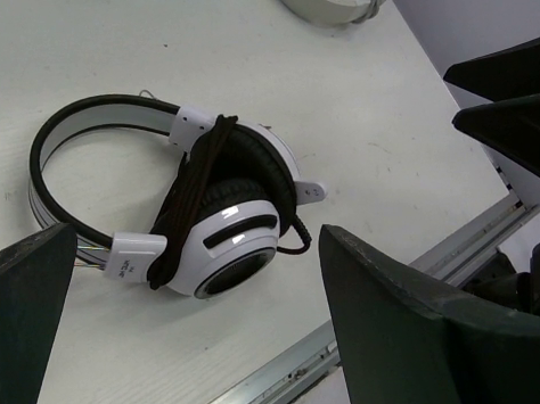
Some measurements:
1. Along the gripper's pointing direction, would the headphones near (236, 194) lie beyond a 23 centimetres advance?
Nope
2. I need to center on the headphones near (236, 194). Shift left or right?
Right
